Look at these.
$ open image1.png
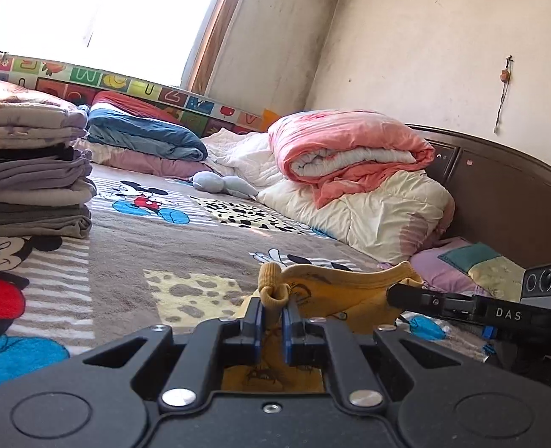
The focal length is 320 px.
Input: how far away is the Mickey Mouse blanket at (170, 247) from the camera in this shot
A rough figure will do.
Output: 52 centimeters
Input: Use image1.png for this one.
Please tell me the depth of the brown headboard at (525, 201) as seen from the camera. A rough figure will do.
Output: 89 centimeters
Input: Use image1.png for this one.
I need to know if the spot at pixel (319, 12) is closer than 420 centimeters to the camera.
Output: Yep
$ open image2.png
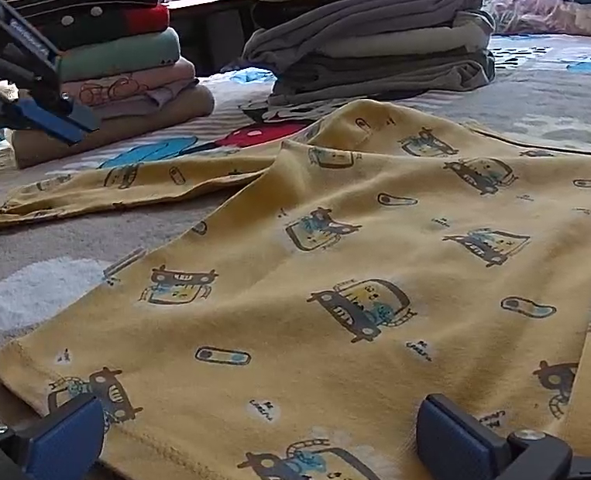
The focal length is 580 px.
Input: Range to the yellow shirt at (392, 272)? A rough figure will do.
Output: 22 centimeters
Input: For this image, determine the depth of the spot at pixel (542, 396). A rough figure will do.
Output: 14 centimeters
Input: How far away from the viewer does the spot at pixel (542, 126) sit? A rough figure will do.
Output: 41 centimeters
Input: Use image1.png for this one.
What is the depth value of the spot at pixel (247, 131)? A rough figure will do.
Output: 195 centimeters
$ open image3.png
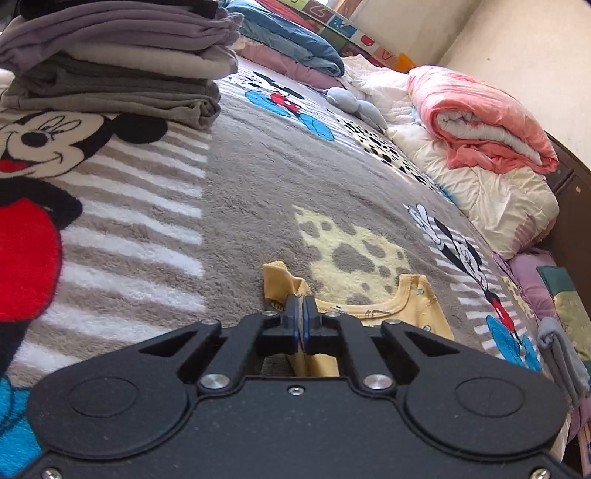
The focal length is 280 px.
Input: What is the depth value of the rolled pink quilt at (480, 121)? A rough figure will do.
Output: 70 centimeters
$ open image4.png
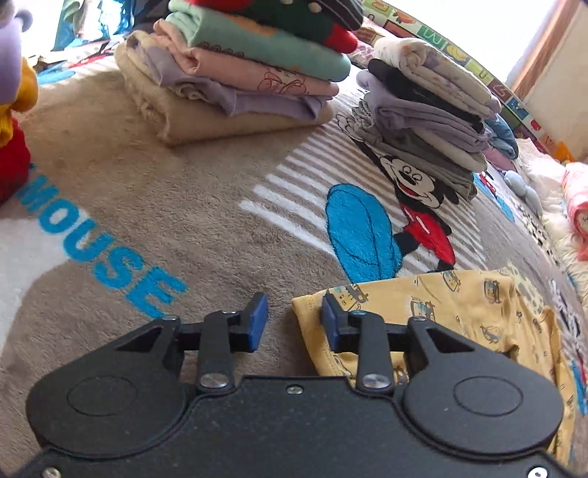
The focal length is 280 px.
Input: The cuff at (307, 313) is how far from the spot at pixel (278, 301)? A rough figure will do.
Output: 2 centimeters
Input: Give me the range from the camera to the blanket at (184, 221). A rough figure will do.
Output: 17 centimeters
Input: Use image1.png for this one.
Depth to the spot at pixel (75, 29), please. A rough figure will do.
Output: 125 centimeters
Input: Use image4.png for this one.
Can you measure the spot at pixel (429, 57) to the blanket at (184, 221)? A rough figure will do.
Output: 41 centimeters
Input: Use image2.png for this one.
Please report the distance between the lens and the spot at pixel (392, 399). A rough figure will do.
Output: 16 centimeters
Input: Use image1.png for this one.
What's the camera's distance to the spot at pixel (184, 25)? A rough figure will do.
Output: 162 centimeters
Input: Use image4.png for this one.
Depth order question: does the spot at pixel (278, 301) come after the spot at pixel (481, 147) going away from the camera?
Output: Nope
